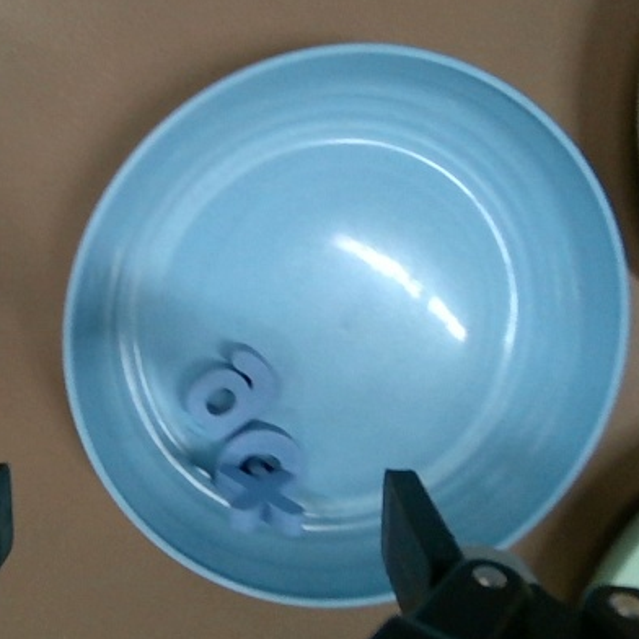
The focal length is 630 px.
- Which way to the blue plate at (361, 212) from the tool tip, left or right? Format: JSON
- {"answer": "right"}
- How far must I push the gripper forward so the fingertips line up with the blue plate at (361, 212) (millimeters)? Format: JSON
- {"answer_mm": 76}
